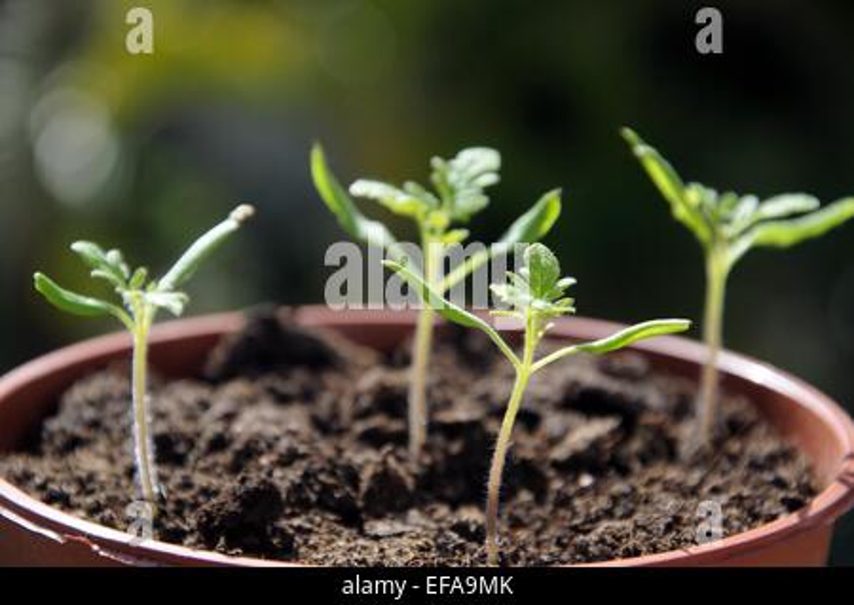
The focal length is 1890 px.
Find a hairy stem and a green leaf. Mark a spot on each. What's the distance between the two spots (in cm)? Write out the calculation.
Hairy stem: at (505, 444), depth ≈ 28.5 cm
Green leaf: at (619, 340), depth ≈ 27.6 cm
Difference in the image plane ≈ 2.3 cm
Depth difference = 28.5 - 27.6 = 0.9 cm
Distance = √(difference in the image plane² + depth difference²) = √(2.3² + 0.9²) = 2.5 cm
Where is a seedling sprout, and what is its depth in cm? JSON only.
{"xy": [534, 315], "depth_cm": 27.8}
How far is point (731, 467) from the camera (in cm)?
33.0
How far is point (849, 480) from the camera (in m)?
0.296
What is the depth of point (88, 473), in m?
0.318
